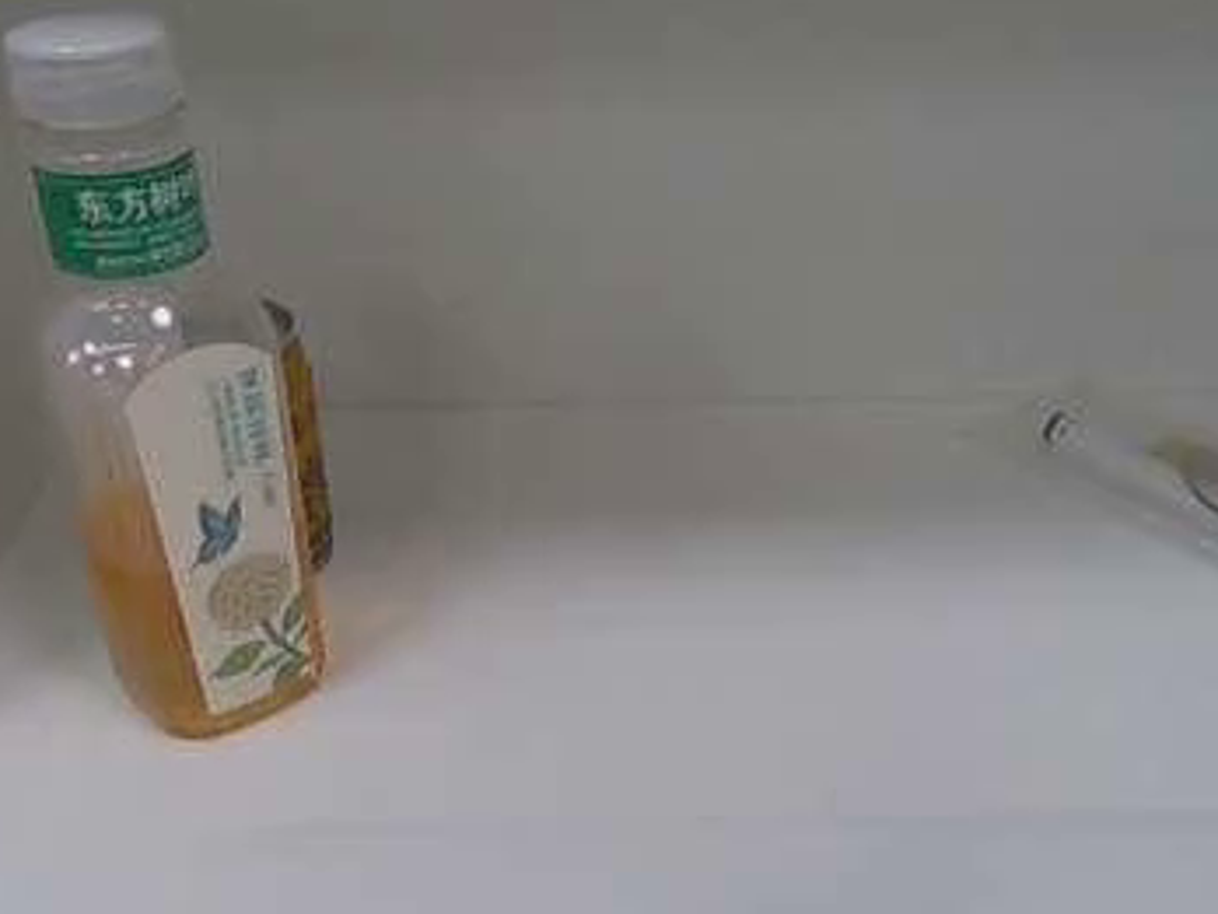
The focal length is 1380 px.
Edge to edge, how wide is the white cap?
2.5 cm
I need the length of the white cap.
3.5 cm
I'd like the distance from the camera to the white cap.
30.2 cm
